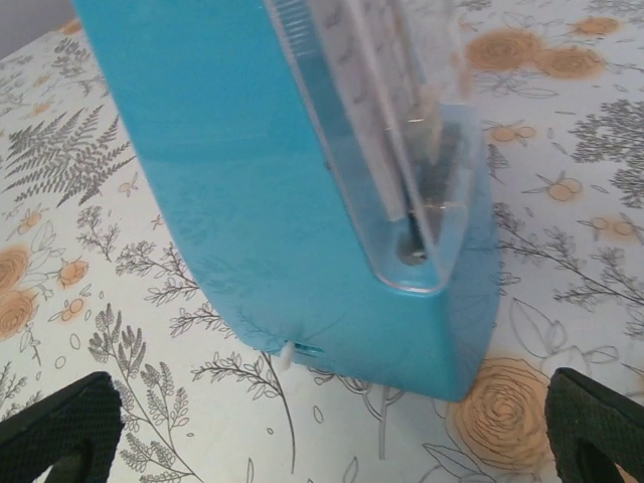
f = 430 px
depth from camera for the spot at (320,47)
8.7 centimeters

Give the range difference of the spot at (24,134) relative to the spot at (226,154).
26.0 centimeters

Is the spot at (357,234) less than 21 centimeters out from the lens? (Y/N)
Y

